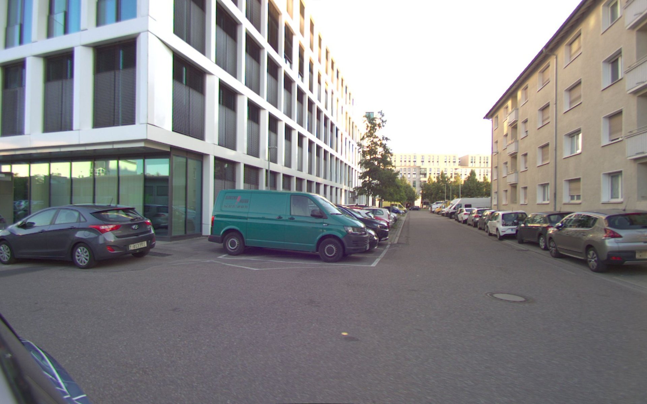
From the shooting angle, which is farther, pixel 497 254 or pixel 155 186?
pixel 155 186

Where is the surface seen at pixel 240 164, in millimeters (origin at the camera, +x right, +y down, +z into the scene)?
(-3928, -1786, 16844)

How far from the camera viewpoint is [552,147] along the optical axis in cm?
2250

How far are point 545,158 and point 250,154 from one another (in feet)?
69.8

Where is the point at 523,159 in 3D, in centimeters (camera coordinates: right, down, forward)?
(1763, -345, 2886)

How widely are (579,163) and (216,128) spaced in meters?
19.7

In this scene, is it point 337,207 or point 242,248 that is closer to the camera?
point 242,248

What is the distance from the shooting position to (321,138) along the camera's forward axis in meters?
32.5

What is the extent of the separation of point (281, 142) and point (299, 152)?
4631 mm

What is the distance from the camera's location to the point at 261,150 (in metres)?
19.5

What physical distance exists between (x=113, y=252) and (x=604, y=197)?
21.0 metres

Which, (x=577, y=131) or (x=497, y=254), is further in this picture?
(x=577, y=131)

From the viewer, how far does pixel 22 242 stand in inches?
325

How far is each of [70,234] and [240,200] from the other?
13.5 feet

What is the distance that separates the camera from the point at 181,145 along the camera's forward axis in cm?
1243

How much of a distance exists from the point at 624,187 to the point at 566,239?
7.59m

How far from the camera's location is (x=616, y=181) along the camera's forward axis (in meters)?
16.5

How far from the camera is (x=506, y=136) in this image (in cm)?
3430

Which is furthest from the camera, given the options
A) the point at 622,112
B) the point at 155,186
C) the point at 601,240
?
the point at 155,186

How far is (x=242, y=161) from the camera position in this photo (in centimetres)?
1704

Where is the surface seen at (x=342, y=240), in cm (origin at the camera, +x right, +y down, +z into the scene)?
(68, 108, 935)

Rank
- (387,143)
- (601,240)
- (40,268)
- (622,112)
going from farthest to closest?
(387,143)
(622,112)
(601,240)
(40,268)

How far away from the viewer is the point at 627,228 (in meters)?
8.29
